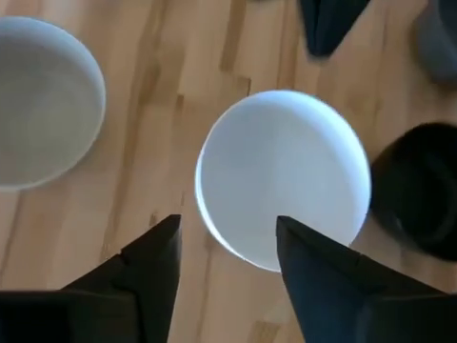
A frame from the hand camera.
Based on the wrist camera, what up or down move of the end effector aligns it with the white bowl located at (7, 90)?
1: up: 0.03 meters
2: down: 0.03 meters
1
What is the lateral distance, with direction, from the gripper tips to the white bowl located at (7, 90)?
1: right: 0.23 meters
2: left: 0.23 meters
2
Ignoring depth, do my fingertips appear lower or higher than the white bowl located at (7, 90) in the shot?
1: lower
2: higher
1
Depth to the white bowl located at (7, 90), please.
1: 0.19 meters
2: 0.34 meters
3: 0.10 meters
2
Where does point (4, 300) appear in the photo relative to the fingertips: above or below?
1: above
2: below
2
